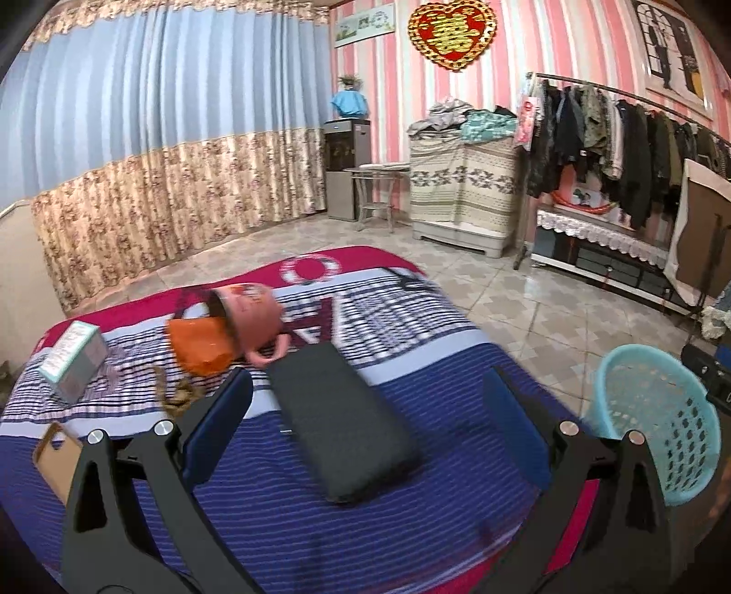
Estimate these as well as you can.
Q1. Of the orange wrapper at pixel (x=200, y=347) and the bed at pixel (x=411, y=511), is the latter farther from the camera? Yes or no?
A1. no

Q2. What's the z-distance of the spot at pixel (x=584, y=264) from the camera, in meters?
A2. around 1.443 meters

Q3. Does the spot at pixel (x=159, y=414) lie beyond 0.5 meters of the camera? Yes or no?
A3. no

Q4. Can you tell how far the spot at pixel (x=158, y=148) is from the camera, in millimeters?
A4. around 1506 millimeters

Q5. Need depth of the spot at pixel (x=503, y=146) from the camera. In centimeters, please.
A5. around 145.0 centimeters

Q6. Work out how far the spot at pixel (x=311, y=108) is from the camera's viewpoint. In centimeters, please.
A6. around 241.0 centimeters

